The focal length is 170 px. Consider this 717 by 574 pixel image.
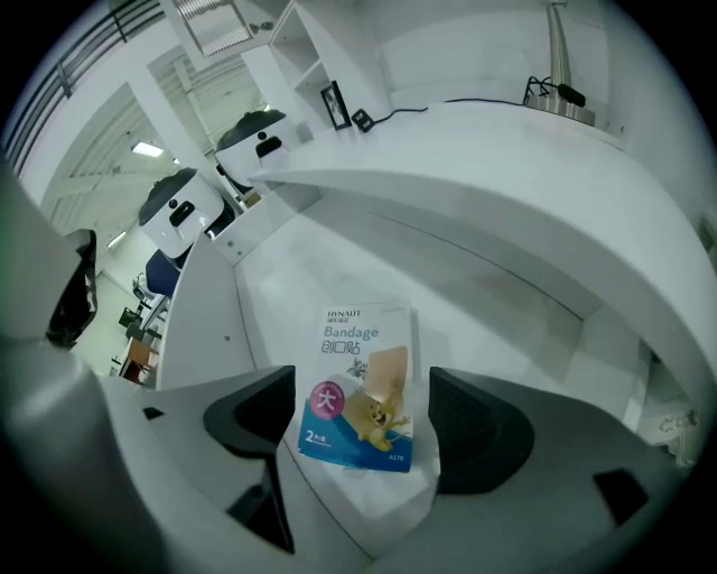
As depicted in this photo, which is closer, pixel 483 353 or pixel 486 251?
pixel 483 353

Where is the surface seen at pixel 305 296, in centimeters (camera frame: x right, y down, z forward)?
(-7.0, 1.4, 21.9)

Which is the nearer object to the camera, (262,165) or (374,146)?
(374,146)

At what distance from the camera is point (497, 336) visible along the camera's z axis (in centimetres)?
11.6

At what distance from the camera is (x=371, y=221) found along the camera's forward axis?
0.870ft

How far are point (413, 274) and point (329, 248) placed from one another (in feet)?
0.459

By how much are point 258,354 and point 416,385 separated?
187 millimetres

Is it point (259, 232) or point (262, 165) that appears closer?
point (259, 232)

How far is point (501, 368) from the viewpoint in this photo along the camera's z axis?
0.102 m

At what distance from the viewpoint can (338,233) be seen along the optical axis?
276 mm

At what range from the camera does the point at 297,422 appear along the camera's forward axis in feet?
0.422

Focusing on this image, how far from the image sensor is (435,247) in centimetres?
19.3

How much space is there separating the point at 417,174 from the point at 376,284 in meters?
0.142

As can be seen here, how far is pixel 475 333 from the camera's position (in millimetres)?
126

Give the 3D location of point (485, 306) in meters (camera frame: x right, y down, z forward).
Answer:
(0.118, 0.019, 0.134)

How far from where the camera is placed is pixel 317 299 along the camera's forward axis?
0.208m

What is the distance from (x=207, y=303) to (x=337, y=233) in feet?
0.719

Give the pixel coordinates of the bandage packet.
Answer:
(362, 388)
